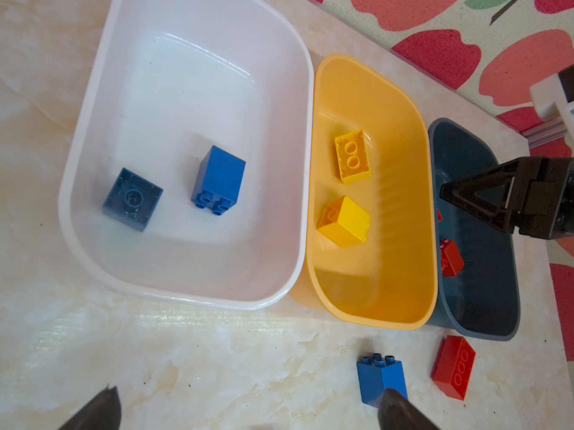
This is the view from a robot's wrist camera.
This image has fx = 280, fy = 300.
Prompt: Measuring distance in pixels from the image's bottom edge, which of the blue lego seen at <219, 178> or the small blue brick seen at <381, 375> is closer?
1: the blue lego 2: the small blue brick
Response: 2

Prompt: Which edge should a side-to-side scan start from, left or right, if the blue lego seen at <219, 178> is meant to come after the square yellow brick seen at <345, 220>?
1: right 2: left
Response: 1

Prompt: Shifting my gaze from the blue lego seen at <219, 178> to the small blue brick seen at <381, 375> in this shot, do my eyes move right or left?
1: left 2: right
Response: 2

Prompt: Which way must the camera pan, right or left, for the small blue brick seen at <381, 375> to leave the frame without ever passing the middle?
1: left 2: right
Response: 1

Prompt: Seen from the camera, to align the gripper with the square yellow brick seen at <345, 220>, should I move the square yellow brick seen at <345, 220> left or right?
1: left 2: right
Response: 1

